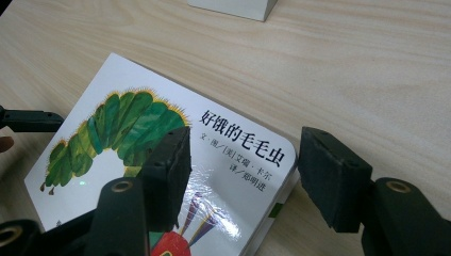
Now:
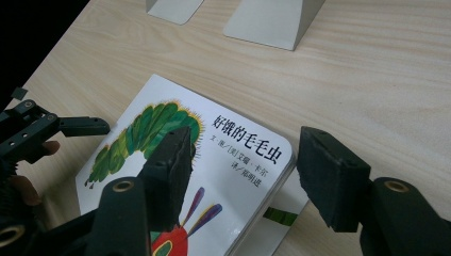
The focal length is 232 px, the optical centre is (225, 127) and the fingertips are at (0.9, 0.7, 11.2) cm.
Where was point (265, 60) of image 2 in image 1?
[233, 32]
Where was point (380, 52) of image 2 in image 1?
[358, 22]
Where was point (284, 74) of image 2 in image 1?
[253, 48]
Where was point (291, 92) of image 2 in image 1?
[261, 68]
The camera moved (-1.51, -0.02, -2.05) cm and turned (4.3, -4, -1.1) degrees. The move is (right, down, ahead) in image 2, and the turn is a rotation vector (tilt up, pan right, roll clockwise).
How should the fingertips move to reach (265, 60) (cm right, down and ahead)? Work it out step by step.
Match in image 1: (233, 32)
Lens distortion: small
Corrected for the turn = (233, 32) rotated by (-4.3, 4, 1.1) degrees = (250, 52)
Shift in x = 250 - 265 = -15 px
Pixels from centre = 250 - 225 = 25 px
Depth = (focal length * move right - pixels from centre * move ahead) / shift = (232 * (-1.51) - 25 * (-2.05)) / (-15) = (-350.32 - (-51.25)) / (-15) = -299.07 / (-15) = 19.9 cm
Right of the camera = (x - centre x) * depth / focal length = (265 - 225) * 19.9 / 232 = 3.4 cm
Down from the camera = (y - centre y) * depth / focal length = (60 - 127) * 19.9 / 232 = -5.7 cm
Offset = (right, down, depth) - fingertips = (3.4, -5.7, 19.9) - (0.9, 0.7, 11.2) = (2.5, -6.4, 8.7) cm
Between the fingers? no
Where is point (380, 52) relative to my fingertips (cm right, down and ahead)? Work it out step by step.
Match in image 1: (358, 22)
Lens distortion: small
Corrected for the turn = (358, 22) rotated by (-4.3, 4, 1.1) degrees = (378, 41)
Shift in y = 41 - 52 = -11 px
Pixels from centre = 41 - 127 = -86 px
Depth = (focal length * move down - pixels from centre * move ahead) / shift = (232 * (-0.02) - (-86) * (-2.05)) / (-11) = (-4.64 - 176.3) / (-11) = -180.94 / (-11) = 16.4 cm
Right of the camera ~ 11.1 cm
Down from the camera ~ -5.4 cm
Offset = (right, down, depth) - fingertips = (11.1, -5.4, 16.4) - (0.9, 0.7, 11.2) = (10.2, -6.1, 5.2) cm
Between the fingers? no
